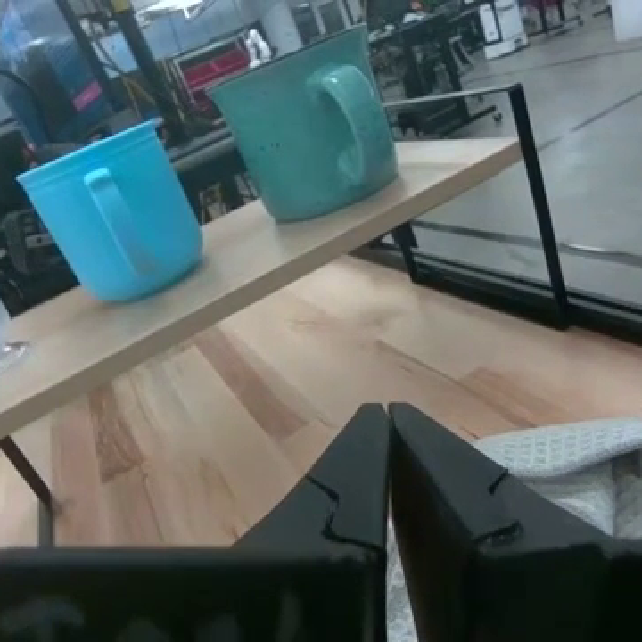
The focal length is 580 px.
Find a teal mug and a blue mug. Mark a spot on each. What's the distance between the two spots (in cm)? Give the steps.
Teal mug: at (300, 106), depth ≈ 33.8 cm
Blue mug: at (106, 193), depth ≈ 31.1 cm
Gap across the image ≈ 11.8 cm
Depth gap = 33.8 − 31.1 = 2.7 cm
Distance = √(gap across the image² + depth gap²) = √(11.8² + 2.7²) = 12.1 cm
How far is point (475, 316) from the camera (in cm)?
48.9
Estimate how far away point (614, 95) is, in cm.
382.0
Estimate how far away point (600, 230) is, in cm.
245.0
